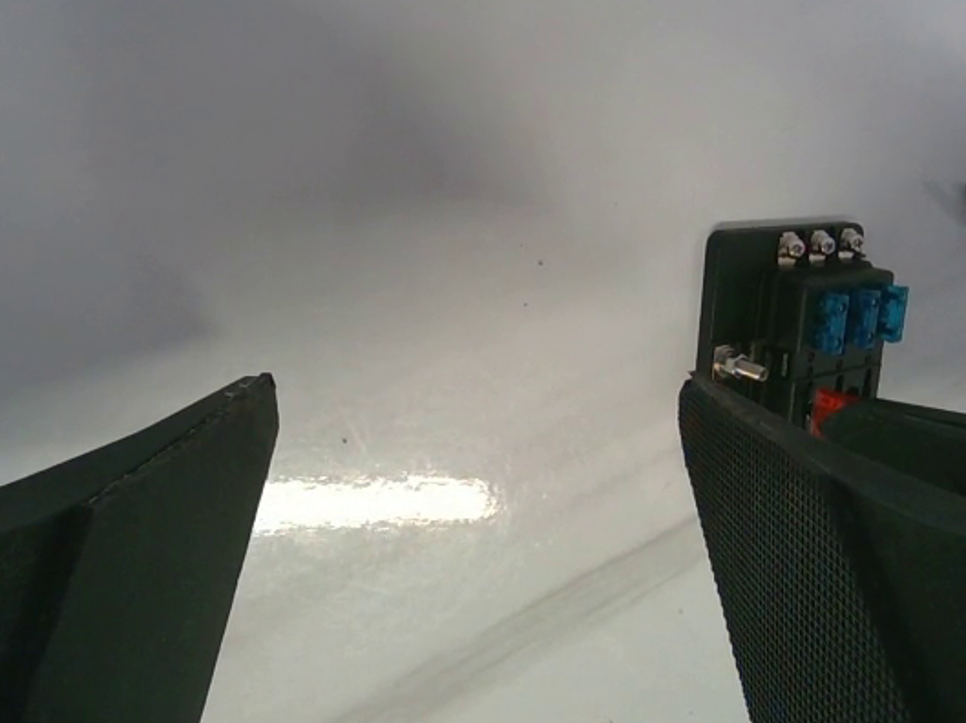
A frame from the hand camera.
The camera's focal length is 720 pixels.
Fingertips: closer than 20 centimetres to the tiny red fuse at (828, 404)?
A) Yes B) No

A)

